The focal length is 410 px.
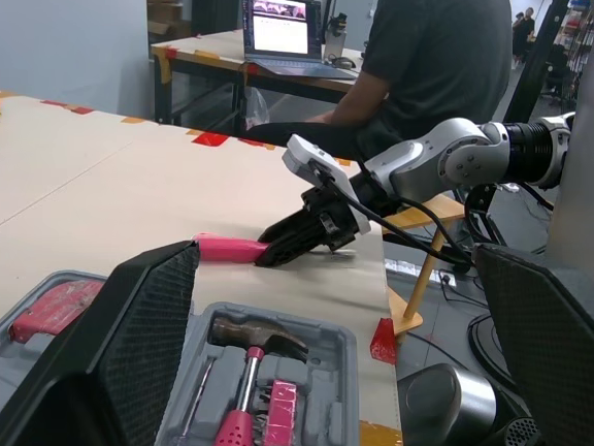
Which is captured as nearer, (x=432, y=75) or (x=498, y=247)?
(x=498, y=247)

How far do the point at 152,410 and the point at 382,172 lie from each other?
35.3 centimetres

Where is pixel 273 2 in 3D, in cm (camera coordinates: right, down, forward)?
(-8.2, -78.4, 143.3)

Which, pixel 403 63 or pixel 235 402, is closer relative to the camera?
pixel 235 402

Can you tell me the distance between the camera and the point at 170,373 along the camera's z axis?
8.2cm

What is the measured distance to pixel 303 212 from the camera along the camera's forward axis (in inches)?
16.05

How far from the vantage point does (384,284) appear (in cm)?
41.8

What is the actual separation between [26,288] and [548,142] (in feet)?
1.523

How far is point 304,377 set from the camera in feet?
0.917

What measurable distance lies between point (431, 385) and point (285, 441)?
218 millimetres

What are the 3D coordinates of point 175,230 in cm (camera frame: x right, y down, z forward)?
(-13.0, 0.8, 44.0)

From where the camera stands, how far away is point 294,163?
0.358 m

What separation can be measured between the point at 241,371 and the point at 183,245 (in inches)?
8.14

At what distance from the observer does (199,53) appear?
1.434 m

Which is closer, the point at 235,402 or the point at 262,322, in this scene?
the point at 235,402

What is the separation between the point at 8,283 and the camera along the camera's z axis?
1.104ft

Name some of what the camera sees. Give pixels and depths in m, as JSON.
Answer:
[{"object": "laptop", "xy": [278, 32], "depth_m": 1.471}, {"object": "person", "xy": [431, 54], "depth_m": 0.907}]

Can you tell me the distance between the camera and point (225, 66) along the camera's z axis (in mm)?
1406
